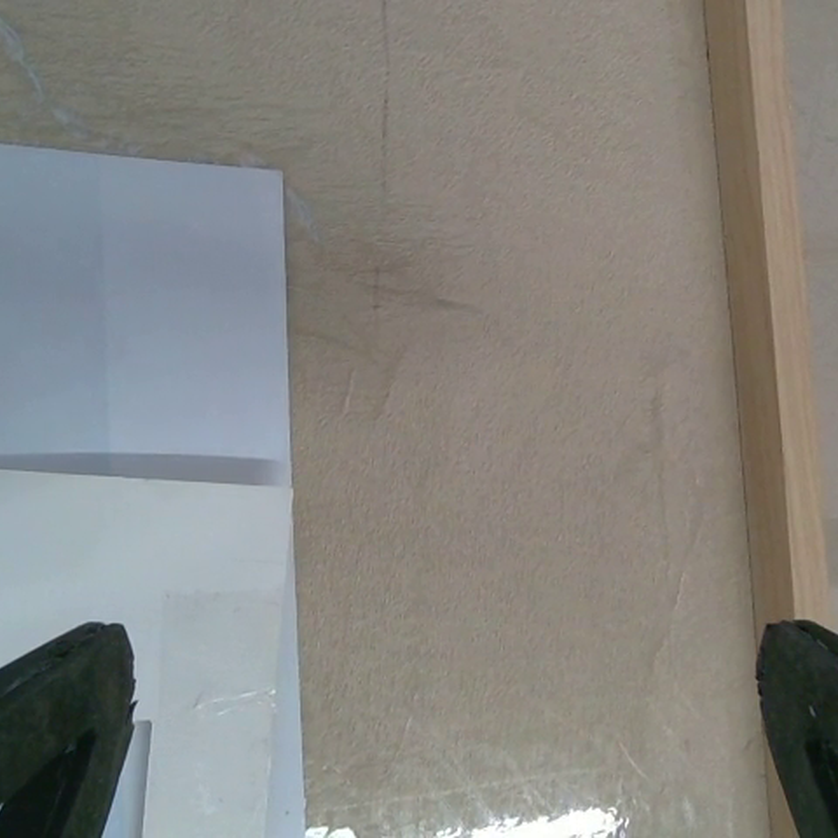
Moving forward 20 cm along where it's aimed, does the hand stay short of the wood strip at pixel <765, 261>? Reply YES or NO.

NO

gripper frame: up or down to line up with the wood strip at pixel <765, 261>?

up

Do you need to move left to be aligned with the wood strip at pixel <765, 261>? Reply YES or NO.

NO

